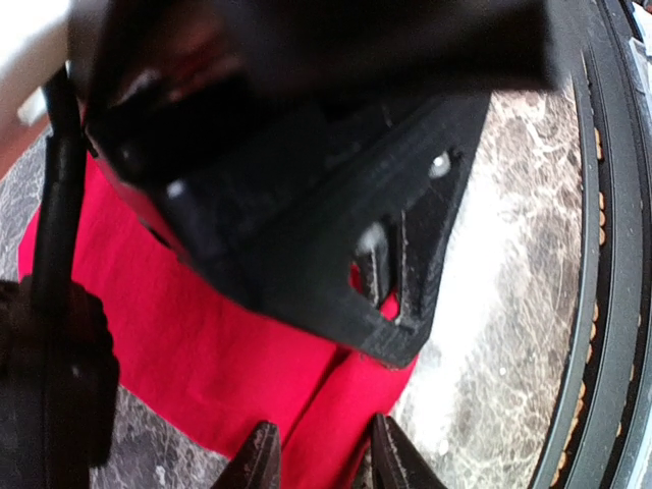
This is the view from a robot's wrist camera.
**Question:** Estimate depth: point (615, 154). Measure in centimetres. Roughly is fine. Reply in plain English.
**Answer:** From the lens, point (615, 154) is about 12 cm away.

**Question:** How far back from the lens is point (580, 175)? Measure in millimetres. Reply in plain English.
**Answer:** Point (580, 175) lies at roughly 123 mm from the camera.

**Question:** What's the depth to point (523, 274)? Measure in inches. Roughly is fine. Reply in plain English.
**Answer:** Point (523, 274) sits 5 in from the camera.

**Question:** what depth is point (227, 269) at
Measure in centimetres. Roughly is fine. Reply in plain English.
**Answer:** Point (227, 269) sits 3 cm from the camera.

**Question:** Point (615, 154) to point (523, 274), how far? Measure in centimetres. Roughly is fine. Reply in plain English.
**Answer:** The distance of point (615, 154) from point (523, 274) is about 9 cm.

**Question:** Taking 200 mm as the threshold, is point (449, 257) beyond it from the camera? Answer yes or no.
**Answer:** No.

